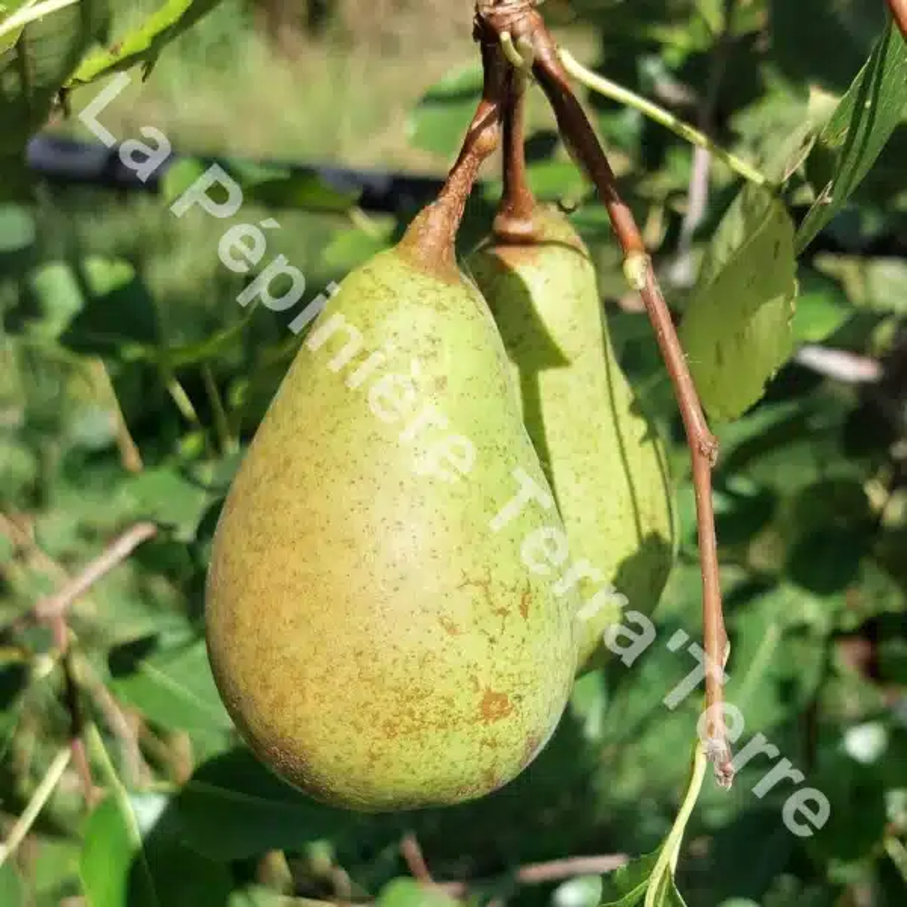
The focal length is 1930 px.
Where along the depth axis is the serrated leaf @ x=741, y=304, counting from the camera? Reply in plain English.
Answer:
About 35.0 cm.
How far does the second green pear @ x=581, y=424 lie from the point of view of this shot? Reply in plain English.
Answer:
Somewhere near 34.9 cm.
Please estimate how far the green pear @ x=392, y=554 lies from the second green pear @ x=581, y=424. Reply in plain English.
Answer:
About 5.8 cm apart.
